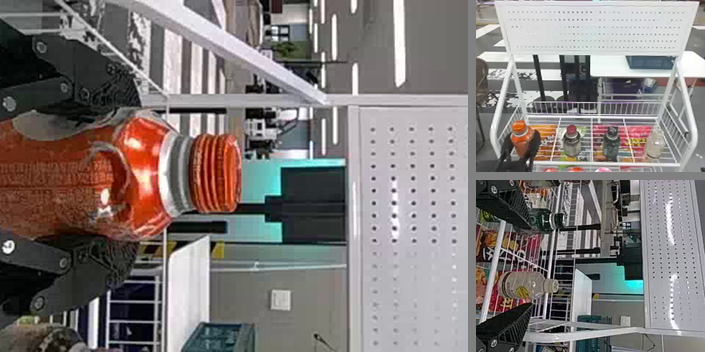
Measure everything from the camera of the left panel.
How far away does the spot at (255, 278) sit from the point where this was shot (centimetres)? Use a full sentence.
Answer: The spot at (255, 278) appears at a camera distance of 202.7 cm.
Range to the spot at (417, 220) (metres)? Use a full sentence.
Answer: From where the picture was taken, the spot at (417, 220) is about 0.394 m away.
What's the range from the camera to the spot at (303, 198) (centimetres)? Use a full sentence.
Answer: The camera is separated from the spot at (303, 198) by 133.3 cm.
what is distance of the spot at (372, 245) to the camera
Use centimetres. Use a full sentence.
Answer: The spot at (372, 245) sits 39.9 cm from the camera.
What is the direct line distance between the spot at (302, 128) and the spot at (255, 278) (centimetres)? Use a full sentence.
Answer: The spot at (302, 128) and the spot at (255, 278) are 671.6 cm apart.
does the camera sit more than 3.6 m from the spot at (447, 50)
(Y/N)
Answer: N
